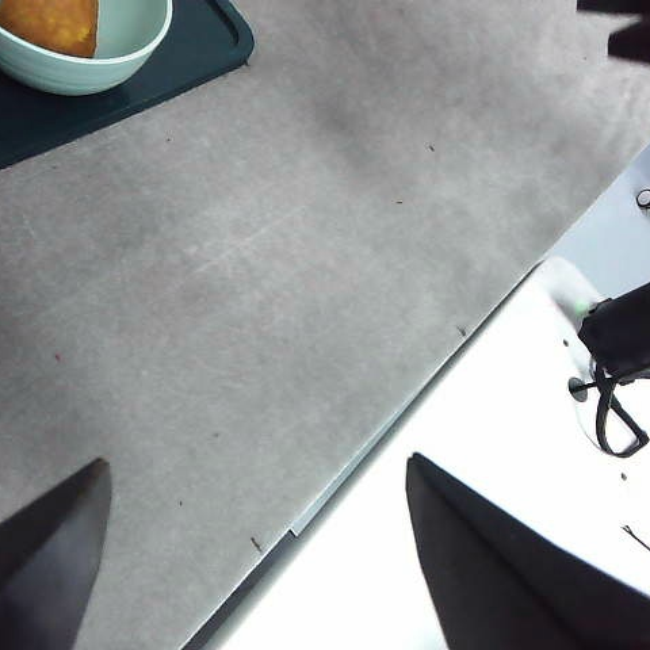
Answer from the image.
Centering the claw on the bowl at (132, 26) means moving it 0.08 meters to the left and 0.11 meters up.
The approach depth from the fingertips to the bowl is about 0.31 meters.
